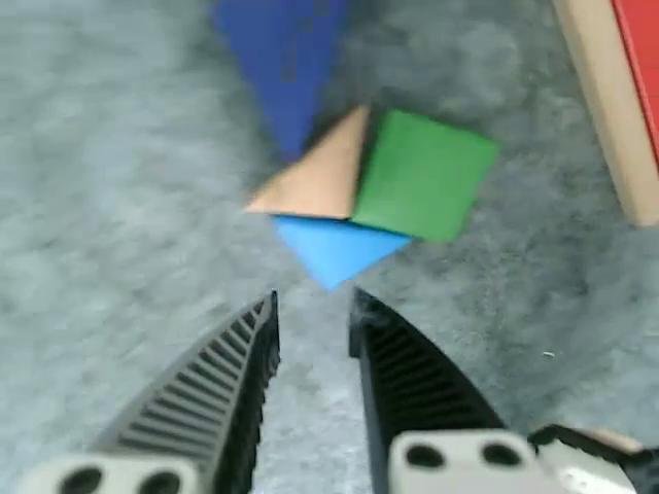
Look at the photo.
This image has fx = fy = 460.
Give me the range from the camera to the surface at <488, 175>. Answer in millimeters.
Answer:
Estimated at 162 millimeters.
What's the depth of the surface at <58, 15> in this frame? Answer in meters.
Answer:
0.133 meters.
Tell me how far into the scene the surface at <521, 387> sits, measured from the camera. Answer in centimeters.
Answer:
It's roughly 20.8 centimeters from the lens.
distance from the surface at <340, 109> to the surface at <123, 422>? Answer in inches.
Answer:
Looks like 4.2 inches.
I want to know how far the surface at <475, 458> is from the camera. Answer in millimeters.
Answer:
The depth is 72 millimeters.
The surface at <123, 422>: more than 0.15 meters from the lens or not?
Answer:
no
